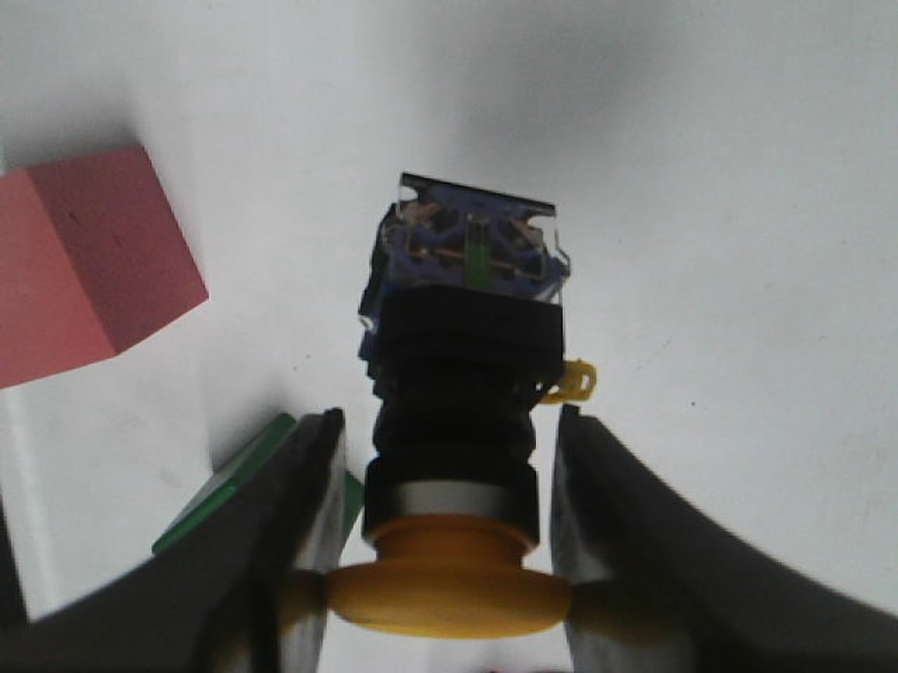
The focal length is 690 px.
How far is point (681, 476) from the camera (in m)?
0.260
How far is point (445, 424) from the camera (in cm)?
11.0
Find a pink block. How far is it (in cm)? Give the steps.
Location: (98, 269)
Edges: (53, 163), (109, 357)
Size in the image = √((109 - 53)² + (357 - 163)²) = 202 px
Real size ≈ 6.0 cm
Depth = focal length × real size / size in the image = 690 × 6.0 / 202 = 20.5 cm
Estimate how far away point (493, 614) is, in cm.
9.2
